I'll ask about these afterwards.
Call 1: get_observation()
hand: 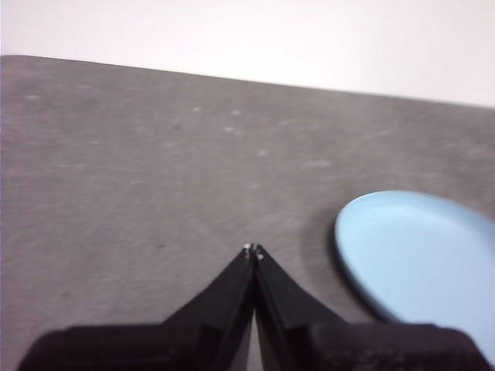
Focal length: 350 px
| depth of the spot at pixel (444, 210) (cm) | 38.3 |
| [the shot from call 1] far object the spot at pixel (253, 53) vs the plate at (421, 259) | spot at pixel (253, 53) |
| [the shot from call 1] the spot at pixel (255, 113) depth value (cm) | 59.7 |
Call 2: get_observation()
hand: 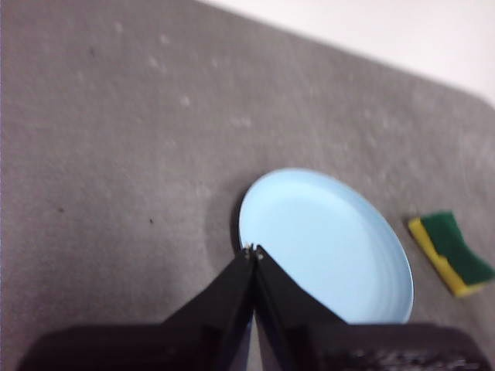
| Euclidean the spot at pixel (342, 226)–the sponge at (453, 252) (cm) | 14.8 |
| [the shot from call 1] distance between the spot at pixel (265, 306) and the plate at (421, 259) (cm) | 28.1 |
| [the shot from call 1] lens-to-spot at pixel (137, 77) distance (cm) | 65.7 |
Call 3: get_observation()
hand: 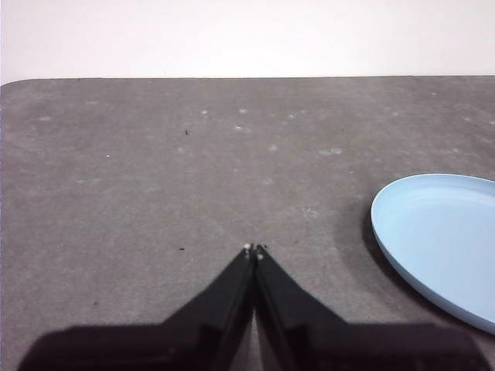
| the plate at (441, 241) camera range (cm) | 31.7 |
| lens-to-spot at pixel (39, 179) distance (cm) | 38.4 |
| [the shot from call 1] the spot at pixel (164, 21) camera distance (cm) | 66.9 |
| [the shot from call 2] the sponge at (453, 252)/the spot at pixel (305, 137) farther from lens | spot at pixel (305, 137) |
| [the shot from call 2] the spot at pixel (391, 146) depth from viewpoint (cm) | 61.0 |
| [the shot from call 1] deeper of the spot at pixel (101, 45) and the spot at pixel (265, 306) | spot at pixel (101, 45) |
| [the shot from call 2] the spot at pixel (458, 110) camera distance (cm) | 88.4 |
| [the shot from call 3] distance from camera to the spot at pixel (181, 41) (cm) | 69.2 |
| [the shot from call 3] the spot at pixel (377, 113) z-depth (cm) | 59.4 |
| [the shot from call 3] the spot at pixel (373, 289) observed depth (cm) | 27.1 |
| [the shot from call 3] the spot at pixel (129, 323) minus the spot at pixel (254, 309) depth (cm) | 12.1 |
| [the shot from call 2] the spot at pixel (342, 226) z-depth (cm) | 41.3 |
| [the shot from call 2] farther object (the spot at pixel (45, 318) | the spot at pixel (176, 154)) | spot at pixel (176, 154) |
